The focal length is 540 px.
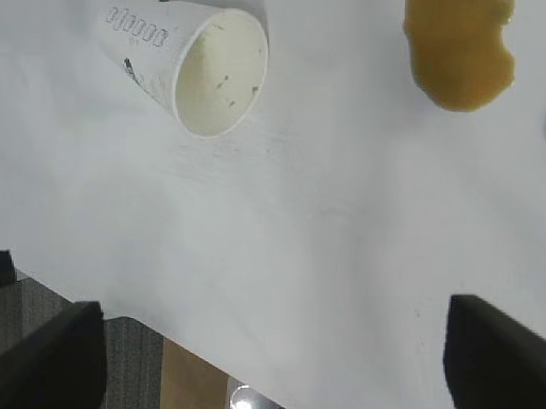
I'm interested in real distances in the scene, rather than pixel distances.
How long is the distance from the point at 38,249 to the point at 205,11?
335 millimetres

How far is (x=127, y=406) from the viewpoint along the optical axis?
1698mm

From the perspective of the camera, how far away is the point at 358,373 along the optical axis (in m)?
0.380

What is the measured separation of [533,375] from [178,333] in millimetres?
407

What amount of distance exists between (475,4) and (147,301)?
1.128 feet

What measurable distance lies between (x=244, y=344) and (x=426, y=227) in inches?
6.93

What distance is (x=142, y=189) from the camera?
1.526 ft

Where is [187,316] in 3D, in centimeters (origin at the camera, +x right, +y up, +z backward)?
(-7.2, -9.4, -45.7)

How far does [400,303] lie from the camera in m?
0.358

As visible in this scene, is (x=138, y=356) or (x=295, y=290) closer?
(x=295, y=290)

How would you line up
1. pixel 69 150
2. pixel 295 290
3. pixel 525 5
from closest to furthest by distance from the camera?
pixel 525 5, pixel 295 290, pixel 69 150

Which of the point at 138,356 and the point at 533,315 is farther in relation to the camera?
the point at 138,356

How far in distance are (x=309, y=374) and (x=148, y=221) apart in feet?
0.605

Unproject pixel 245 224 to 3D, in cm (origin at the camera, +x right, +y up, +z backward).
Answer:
(-2.1, -1.5, -41.4)

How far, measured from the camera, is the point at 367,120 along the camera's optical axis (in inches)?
13.89

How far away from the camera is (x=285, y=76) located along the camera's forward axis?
38.0cm

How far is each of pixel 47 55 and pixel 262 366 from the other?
343 millimetres

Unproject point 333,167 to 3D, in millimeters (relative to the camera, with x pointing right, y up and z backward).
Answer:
(41, 25, -370)

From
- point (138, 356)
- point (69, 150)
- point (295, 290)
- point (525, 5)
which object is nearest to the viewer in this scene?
point (525, 5)

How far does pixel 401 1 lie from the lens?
1.088 feet

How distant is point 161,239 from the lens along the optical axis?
461 mm

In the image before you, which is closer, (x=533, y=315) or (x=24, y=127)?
(x=533, y=315)

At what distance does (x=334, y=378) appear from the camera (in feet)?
1.283
